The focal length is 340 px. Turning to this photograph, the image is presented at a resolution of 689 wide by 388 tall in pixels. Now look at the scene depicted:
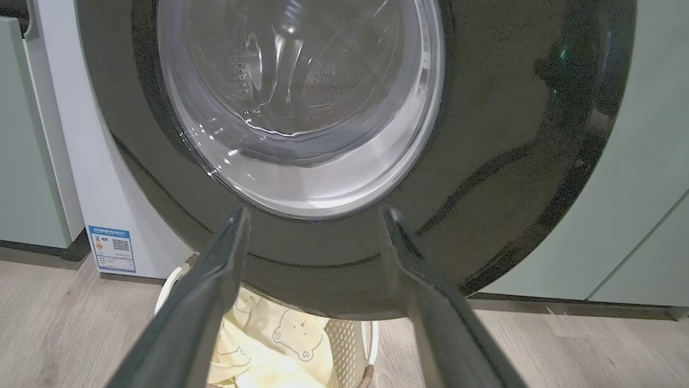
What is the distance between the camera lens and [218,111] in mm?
447

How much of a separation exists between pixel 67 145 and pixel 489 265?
1.783 feet

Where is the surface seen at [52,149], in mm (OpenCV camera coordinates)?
(-429, -64, 437)

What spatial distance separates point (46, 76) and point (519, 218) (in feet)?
1.830

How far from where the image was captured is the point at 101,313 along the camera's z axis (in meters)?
0.569

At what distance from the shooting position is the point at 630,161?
551 mm

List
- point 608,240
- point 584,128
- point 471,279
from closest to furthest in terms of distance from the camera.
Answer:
point 584,128, point 471,279, point 608,240

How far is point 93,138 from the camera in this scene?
424mm

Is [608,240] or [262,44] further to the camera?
[608,240]

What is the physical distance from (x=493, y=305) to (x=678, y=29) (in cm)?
62.6

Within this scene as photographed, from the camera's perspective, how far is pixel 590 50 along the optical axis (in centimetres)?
17.4

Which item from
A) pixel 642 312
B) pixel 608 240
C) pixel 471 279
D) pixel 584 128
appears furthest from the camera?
pixel 642 312

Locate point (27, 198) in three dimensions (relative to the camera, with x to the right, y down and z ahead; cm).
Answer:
(-50.5, 1.0, 47.4)

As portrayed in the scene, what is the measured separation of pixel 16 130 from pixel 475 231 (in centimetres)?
58.4

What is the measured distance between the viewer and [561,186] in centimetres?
20.5

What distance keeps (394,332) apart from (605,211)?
444 mm

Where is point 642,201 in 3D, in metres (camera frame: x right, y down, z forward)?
(0.526, 0.012, 0.616)

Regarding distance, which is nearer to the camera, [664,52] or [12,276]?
[664,52]

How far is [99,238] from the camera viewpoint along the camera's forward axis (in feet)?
1.769

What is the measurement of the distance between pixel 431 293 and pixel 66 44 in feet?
1.623

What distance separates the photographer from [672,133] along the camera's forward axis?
0.527m

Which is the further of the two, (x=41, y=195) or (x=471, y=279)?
(x=41, y=195)

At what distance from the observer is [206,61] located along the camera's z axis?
0.405 metres
